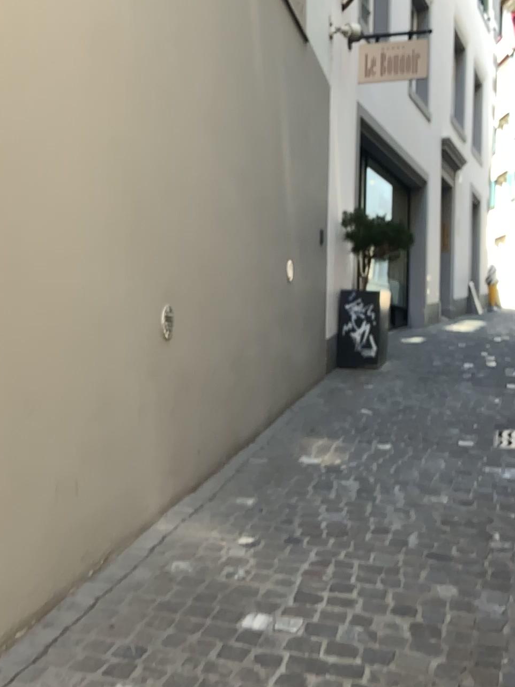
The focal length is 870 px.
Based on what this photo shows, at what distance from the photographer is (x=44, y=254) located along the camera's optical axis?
9.10 feet

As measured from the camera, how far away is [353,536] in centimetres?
357

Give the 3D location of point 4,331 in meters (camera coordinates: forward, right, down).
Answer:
(2.56, -0.75, -0.04)

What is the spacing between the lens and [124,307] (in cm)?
337

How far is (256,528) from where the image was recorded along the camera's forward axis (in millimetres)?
3661

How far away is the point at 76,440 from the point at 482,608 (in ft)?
4.84

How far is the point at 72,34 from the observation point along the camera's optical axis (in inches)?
113

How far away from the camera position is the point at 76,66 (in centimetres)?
291

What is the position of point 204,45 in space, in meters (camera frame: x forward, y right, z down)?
(4.32, -0.26, -1.49)

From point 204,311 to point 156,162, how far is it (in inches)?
39.4

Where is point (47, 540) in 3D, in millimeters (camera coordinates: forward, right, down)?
(2842, -680, 639)

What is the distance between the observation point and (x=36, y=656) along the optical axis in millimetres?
2515

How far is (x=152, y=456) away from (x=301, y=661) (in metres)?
1.38

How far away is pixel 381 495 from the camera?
13.6ft

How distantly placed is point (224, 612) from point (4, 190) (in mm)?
1497

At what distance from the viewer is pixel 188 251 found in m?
4.14
